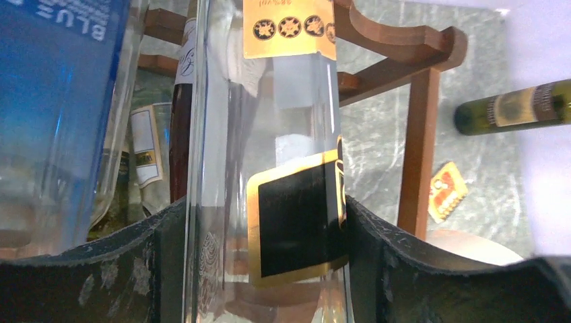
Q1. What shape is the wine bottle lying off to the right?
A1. Cylindrical

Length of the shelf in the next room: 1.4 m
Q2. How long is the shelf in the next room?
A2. 1.4 m

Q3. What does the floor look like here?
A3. Grey and speckled

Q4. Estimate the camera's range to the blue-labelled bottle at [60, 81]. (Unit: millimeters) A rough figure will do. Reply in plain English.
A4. Measured from the camera, the blue-labelled bottle at [60, 81] is 99 mm away.

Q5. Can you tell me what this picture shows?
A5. A dark gripper holds a clear glass bottle with a black and gold label, with other bottles and a wooden piece of furniture around it.

